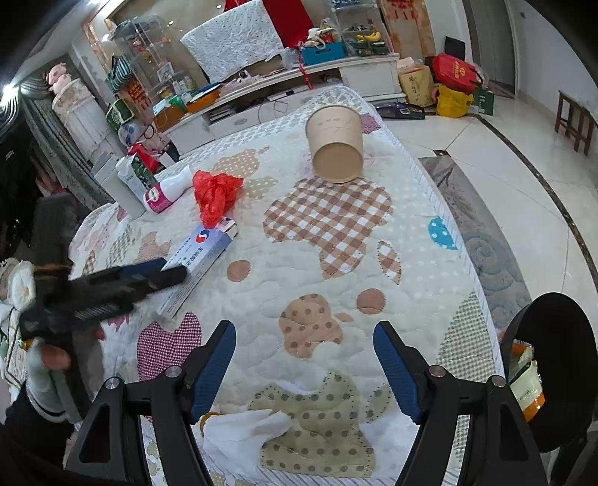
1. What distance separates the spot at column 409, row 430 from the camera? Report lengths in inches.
Maybe 4.0 in.
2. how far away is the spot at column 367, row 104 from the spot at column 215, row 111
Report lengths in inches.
About 65.1 in.
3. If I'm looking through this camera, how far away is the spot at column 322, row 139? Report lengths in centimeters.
It's 21.2 cm away.
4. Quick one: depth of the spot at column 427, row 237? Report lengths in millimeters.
Somewhere near 176 mm.
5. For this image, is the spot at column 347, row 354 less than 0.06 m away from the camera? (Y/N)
N
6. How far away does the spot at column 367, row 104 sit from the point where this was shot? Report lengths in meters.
Estimated at 0.364 m.
